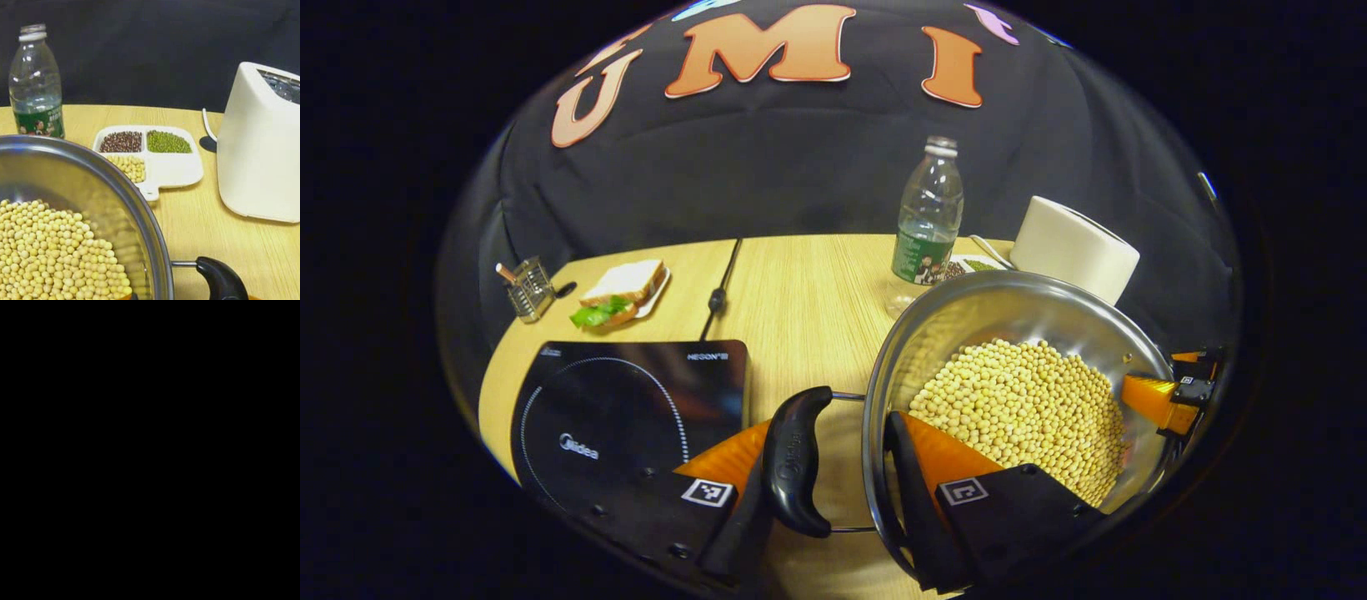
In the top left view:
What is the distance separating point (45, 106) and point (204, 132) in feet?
0.996

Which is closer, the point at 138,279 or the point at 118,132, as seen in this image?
the point at 138,279

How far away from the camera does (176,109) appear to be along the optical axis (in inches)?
22.36

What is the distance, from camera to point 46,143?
0.209m

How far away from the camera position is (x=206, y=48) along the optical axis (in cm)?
53.7

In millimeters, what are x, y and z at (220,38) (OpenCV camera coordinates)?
(148, -294, 521)

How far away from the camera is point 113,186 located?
17.0cm

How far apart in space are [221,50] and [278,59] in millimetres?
142

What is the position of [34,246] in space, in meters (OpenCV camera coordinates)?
(-0.100, 0.086, 0.187)

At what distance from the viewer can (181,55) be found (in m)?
0.550

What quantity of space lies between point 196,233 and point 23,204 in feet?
0.606

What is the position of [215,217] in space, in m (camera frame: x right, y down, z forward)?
(0.077, 0.089, 0.285)

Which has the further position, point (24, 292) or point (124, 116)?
point (124, 116)

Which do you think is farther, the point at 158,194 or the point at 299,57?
the point at 299,57

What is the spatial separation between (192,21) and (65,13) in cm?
28.2

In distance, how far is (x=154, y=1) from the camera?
475 mm

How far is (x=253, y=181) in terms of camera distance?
251 millimetres

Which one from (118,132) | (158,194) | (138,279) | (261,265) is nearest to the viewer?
(138,279)

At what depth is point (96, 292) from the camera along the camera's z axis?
0.155 meters

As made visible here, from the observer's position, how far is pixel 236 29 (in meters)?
0.504

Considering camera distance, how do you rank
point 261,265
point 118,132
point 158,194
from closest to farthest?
1. point 261,265
2. point 158,194
3. point 118,132

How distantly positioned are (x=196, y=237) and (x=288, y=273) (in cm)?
11.2

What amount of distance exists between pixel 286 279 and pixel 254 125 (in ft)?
0.604
